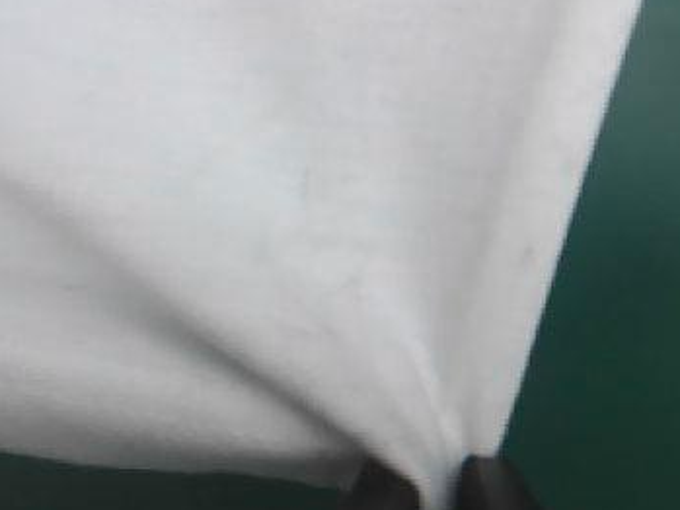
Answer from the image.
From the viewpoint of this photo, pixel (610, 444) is 14.8 cm away.
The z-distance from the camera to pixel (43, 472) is 16.0 cm.
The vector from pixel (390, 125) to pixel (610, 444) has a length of 6.2 cm.
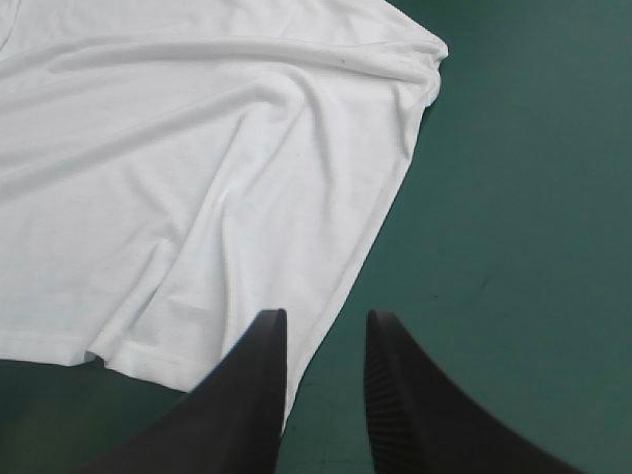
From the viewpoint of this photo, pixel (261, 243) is 38.2 cm away.
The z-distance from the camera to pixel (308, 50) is 46.3 cm.
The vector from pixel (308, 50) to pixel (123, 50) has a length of 18.0 cm.
